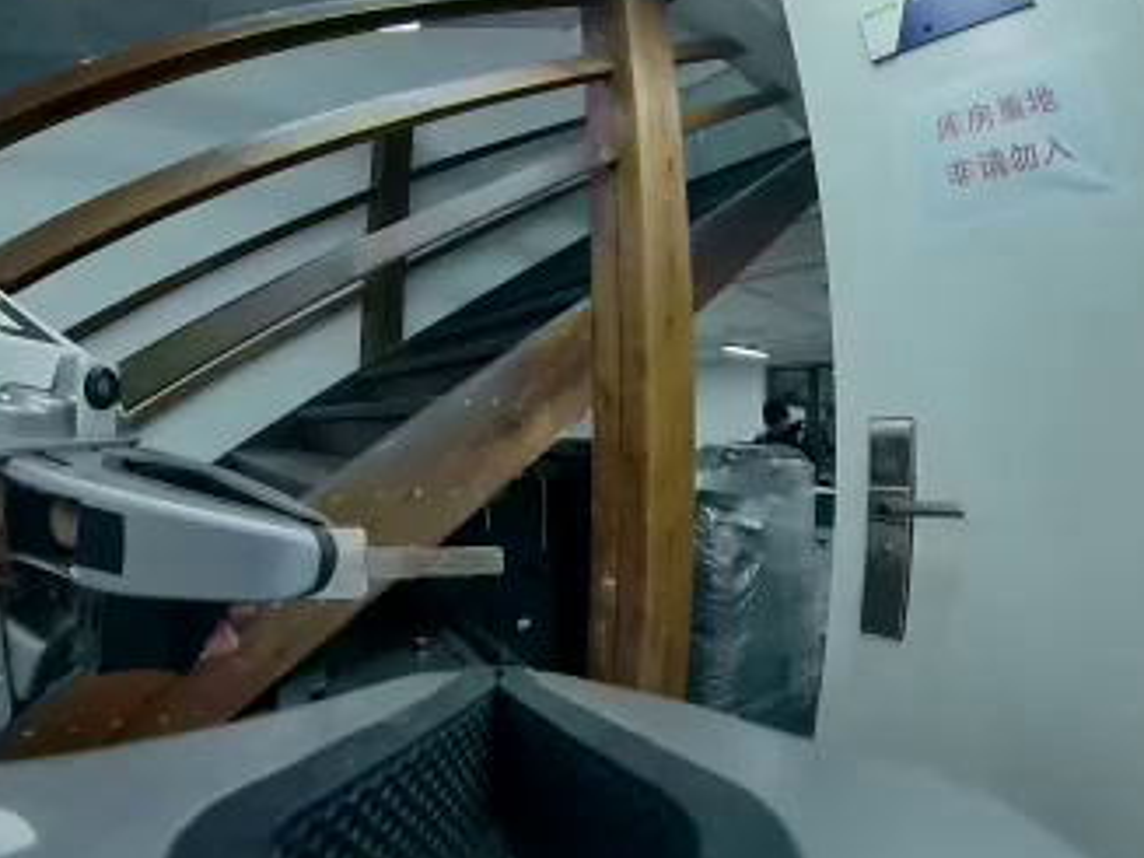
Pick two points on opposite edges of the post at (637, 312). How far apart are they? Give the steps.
Real span ≈ 20.5 cm
Endpoints: (592, 313), (690, 312)
Apparent span = √((690 - 592)² + (313 - 312)²) = 98 px
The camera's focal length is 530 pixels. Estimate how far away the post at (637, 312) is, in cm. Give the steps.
Depth = focal length × real span / apparent span = 530 × 20.5 / 98 = 110.9 cm
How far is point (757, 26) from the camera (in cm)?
137.1
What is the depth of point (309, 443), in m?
1.83
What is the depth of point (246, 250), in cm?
194.3
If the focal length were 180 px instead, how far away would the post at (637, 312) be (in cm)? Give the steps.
Depth = focal length × real span / apparent span = 180 × 20.5 / 98 = 37.7 cm
